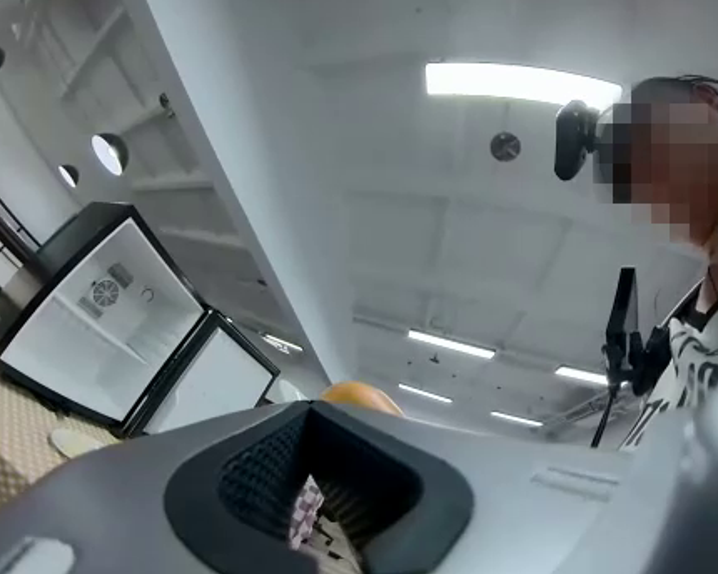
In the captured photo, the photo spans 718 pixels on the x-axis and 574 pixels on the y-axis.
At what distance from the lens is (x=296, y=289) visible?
270.3 centimetres

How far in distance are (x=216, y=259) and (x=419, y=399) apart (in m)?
6.179

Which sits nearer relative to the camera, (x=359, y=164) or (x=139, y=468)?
(x=139, y=468)

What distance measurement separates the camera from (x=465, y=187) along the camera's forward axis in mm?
2564

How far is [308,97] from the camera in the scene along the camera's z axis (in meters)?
2.035

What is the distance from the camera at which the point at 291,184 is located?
7.123 feet

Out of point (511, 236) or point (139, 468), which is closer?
point (139, 468)

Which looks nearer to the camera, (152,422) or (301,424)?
(301,424)

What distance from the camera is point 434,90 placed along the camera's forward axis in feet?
4.262

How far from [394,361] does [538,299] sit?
3494 mm

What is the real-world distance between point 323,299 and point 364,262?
97.4 centimetres

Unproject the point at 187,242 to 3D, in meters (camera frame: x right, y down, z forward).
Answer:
(-3.811, -1.004, 4.801)

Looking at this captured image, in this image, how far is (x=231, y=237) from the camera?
4.307 metres

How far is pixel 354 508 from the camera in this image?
7.8 centimetres

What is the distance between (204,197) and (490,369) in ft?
21.183

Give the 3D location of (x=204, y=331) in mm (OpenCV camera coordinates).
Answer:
(-456, 137, 658)

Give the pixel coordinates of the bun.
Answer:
(358,394)

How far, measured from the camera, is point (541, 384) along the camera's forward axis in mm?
4756
